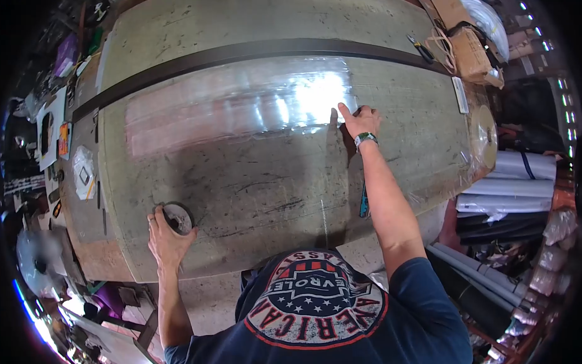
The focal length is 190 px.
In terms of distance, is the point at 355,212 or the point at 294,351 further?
the point at 355,212

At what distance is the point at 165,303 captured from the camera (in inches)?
11.30

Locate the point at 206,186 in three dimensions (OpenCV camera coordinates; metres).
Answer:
(-0.207, 0.011, 0.442)

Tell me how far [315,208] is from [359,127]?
0.236 m

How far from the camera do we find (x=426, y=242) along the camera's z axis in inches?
62.61

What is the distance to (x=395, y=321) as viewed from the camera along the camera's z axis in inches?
6.95

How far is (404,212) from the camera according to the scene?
31.8 cm

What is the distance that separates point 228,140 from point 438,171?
2.486ft

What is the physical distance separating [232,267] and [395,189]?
442mm

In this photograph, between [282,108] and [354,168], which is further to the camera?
[354,168]

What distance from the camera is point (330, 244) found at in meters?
0.524

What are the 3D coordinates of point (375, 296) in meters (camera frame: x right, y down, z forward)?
(0.135, 0.184, 0.249)

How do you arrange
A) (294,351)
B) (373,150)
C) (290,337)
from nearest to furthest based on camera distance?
(294,351) → (290,337) → (373,150)

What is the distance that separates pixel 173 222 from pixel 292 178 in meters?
0.325

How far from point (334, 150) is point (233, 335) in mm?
473

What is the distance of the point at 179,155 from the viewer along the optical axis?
1.383 feet

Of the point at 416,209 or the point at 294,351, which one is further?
the point at 416,209

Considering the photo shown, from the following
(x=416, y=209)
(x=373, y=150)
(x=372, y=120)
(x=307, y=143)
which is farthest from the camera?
(x=416, y=209)

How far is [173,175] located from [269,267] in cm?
32.4

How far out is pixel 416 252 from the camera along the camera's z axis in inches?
10.69

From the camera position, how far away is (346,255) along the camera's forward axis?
4.690 feet

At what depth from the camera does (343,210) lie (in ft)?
1.724

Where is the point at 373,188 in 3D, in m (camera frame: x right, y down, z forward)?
(0.169, 0.014, 0.369)
